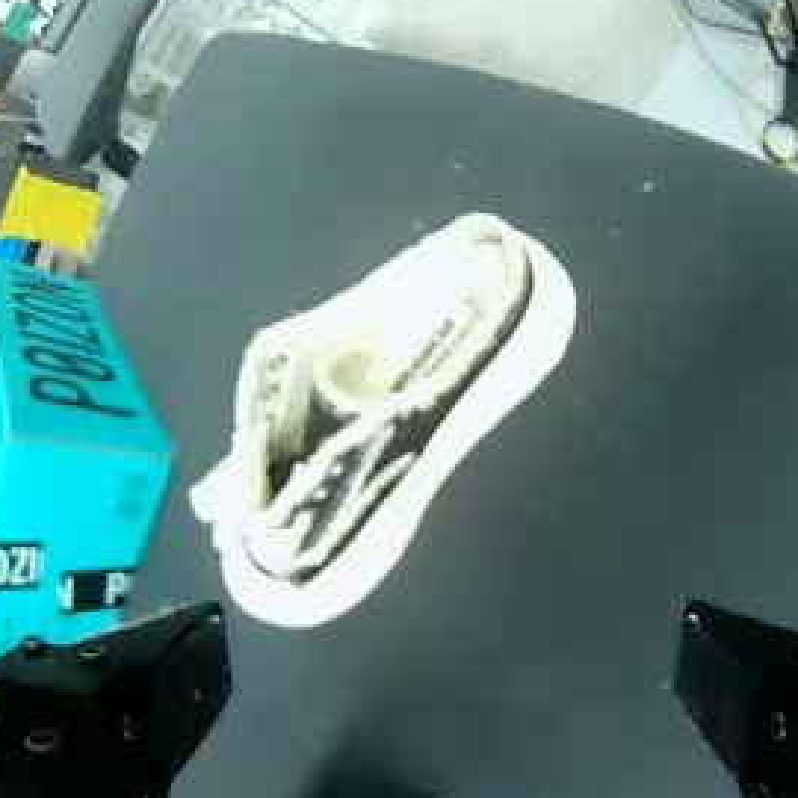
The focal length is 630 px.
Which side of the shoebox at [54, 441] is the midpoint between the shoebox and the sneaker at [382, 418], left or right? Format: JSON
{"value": "right"}
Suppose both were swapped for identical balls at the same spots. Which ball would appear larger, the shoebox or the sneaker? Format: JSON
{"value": "the sneaker"}
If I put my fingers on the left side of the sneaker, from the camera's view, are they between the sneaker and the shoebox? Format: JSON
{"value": "yes"}
